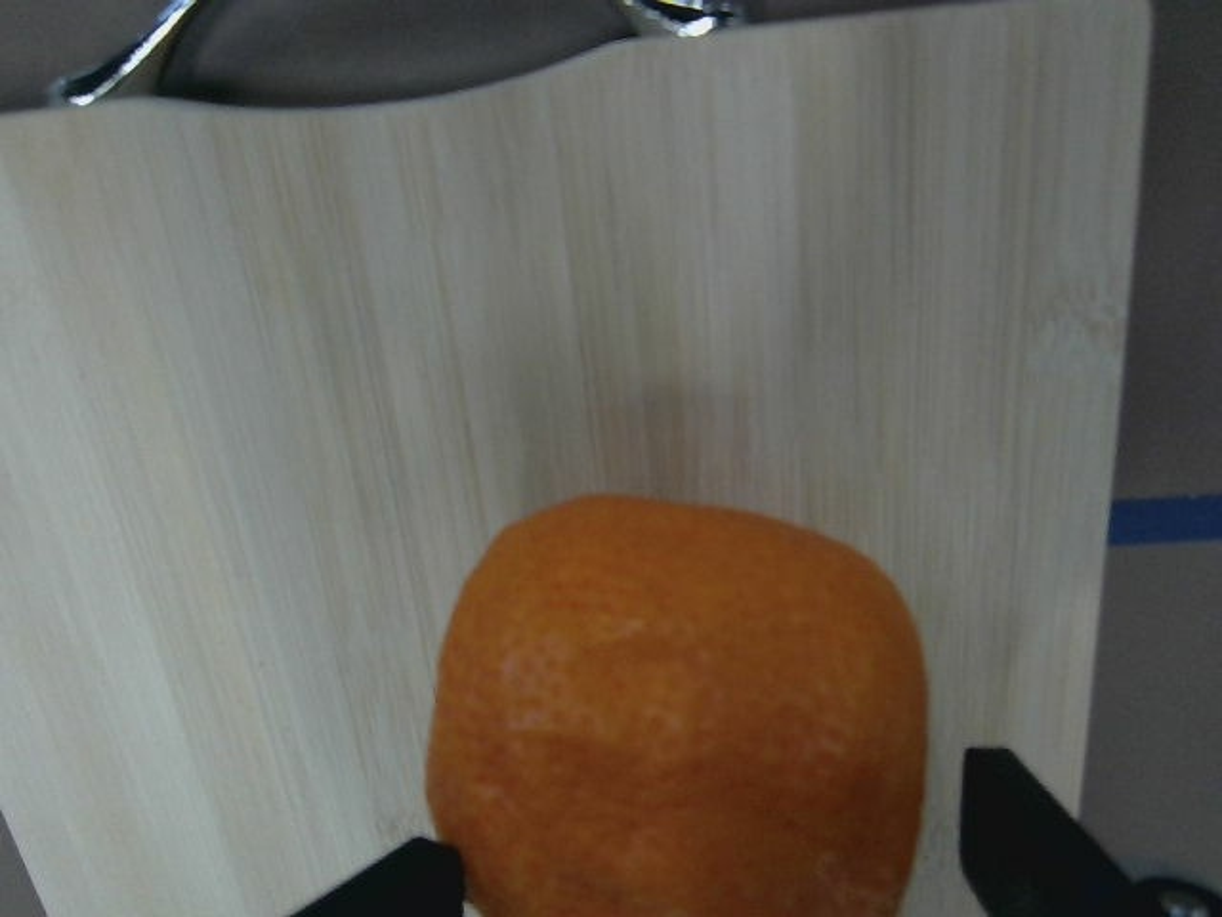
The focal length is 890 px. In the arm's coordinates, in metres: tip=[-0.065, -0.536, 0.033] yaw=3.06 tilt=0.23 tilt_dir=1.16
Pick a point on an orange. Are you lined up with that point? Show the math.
Orange: at (680, 711)
Going straight down, the gripper lands at: (685, 699)
Error right in the picture ≈ 0.000 m
Error up in the picture ≈ 0.036 m
Picture right, in the arm's axes = (cos(yaw), sin(yaw)) = (cos(3.06), sin(3.06)) = (-0.997, 0.082)
Picture up, in the arm's axes = (-sin(yaw), cos(yaw)) = (-0.082, -0.997)
Move = error right * picture right + error up * picture up = 0.000 * (-0.997, 0.082) + 0.036 * (-0.082, -0.997) = (-0.003, -0.036) m
New position = tip + move = (-0.065, -0.536) + (-0.003, -0.036) = (-0.068, -0.572) m
Distance to move = sqrt((-0.003)^2 + (-0.036)^2) = 0.036 m
Lined up (within 0.02 m)? 0.036 >= 0.02, so no
